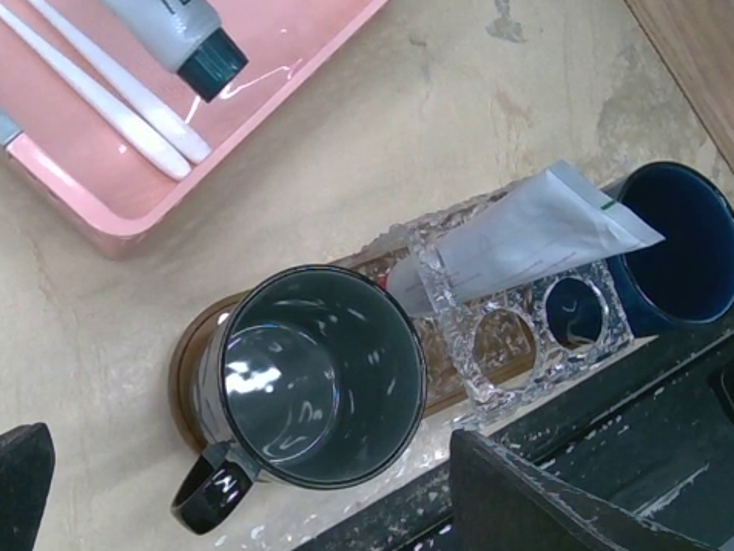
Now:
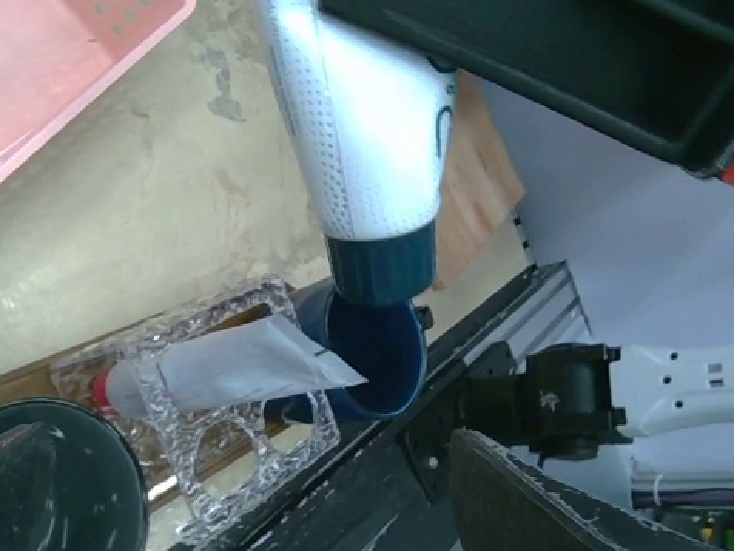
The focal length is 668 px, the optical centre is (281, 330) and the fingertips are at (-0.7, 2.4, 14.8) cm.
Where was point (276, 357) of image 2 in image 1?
[559, 217]
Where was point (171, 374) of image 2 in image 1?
[450, 254]
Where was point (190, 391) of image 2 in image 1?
[469, 270]
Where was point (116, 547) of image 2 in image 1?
[396, 395]
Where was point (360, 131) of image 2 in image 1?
out of view
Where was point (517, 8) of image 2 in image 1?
out of view
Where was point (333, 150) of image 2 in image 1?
out of view
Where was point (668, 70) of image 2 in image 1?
out of view
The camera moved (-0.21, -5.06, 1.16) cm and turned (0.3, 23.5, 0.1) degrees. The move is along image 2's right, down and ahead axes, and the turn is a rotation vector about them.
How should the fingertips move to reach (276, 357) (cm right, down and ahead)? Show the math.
Same point in image 1: (559, 217)
Lens distortion: small
With the camera's turn undone = (559, 217) rotated by (-0.3, -23.5, -0.1) degrees = (270, 229)
Disparity in y = 229 - 357 = -128 px
Pixels from centre = 229 - 330 = -101 px
Depth = (focal length * move down - pixels from centre * move ahead) / disparity = (668 * (-5.06) - (-101) * 1.16) / (-128) = (-3380.08 - (-117.16)) / (-128) = -3262.92 / (-128) = 25.5 cm
Right of the camera = (x - centre x) * depth / focal length = (276 - 281) * 25.5 / 668 = -0.2 cm
Down from the camera = (y - centre y) * depth / focal length = (357 - 330) * 25.5 / 668 = 1.0 cm
Offset = (right, down, depth) - fingertips = (-0.2, 1.0, 25.5) - (-0.7, 2.4, 14.8) = (0.5, -1.4, 10.7) cm
Is that point where the fingertips would close? no
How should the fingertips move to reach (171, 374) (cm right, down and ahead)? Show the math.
Same point in image 1: (450, 254)
Lens distortion: small
With the camera's turn undone = (450, 254) rotated by (-0.3, -23.5, -0.1) degrees = (171, 259)
Disparity in y = 259 - 374 = -115 px
Pixels from centre = 259 - 330 = -71 px
Depth = (focal length * move down - pixels from centre * move ahead) / disparity = (668 * (-5.06) - (-71) * 1.16) / (-115) = (-3380.08 - (-82.36)) / (-115) = -3297.72 / (-115) = 28.7 cm
Right of the camera = (x - centre x) * depth / focal length = (171 - 281) * 28.7 / 668 = -4.7 cm
Down from the camera = (y - centre y) * depth / focal length = (374 - 330) * 28.7 / 668 = 1.9 cm
Offset = (right, down, depth) - fingertips = (-4.7, 1.9, 28.7) - (-0.7, 2.4, 14.8) = (-4.0, -0.5, 13.9) cm
Is that point where the fingertips would close? no
